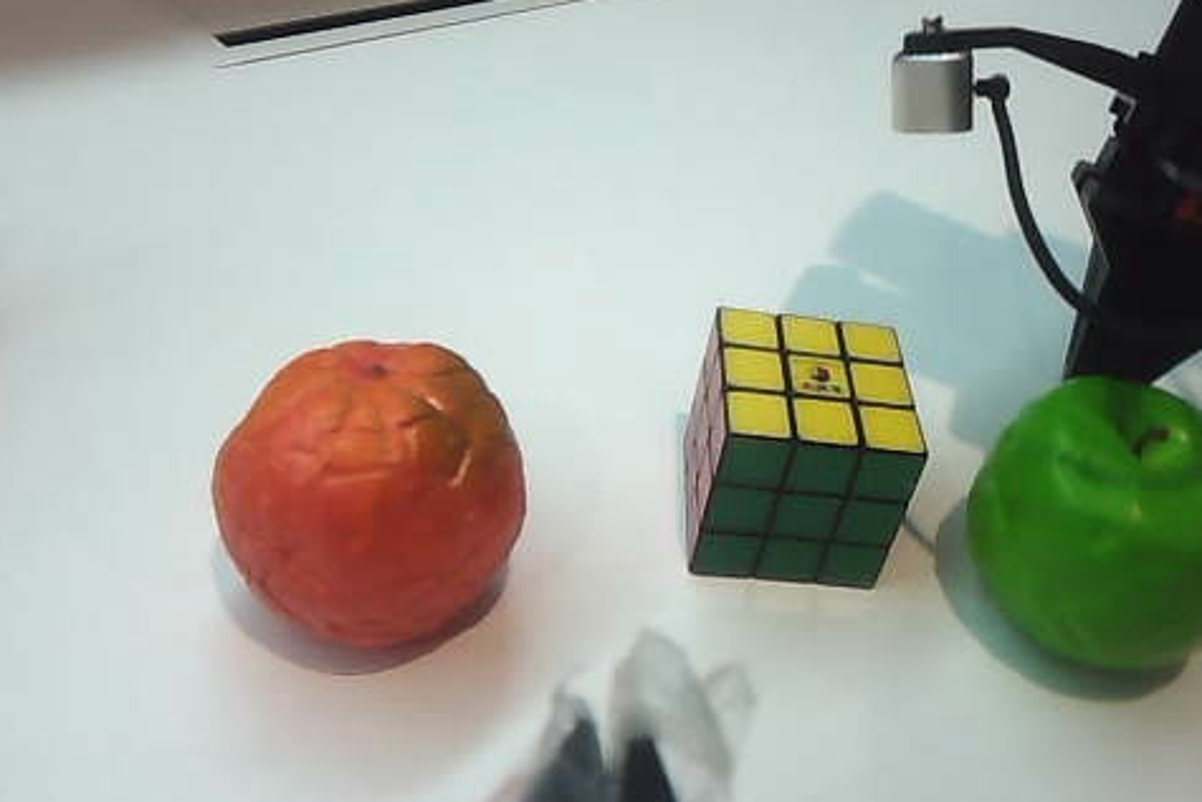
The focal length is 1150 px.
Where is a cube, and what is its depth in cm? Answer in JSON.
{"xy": [805, 441], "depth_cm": 30.9}
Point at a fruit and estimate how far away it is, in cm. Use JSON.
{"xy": [368, 479], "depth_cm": 26.0}
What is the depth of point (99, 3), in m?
0.535
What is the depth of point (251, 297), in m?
0.396
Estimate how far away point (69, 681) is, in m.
0.277
